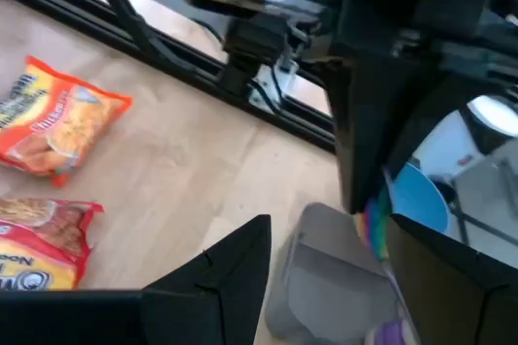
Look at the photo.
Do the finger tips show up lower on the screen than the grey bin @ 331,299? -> No.
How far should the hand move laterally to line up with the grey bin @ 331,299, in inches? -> 1.2 in to the right, approximately.
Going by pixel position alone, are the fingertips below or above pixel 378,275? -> The fingertips appear above pixel 378,275 in the shot.
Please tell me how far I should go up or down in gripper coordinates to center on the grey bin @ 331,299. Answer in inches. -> You'd move 8.9 in down.
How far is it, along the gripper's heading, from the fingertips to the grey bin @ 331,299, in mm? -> 208 mm more.
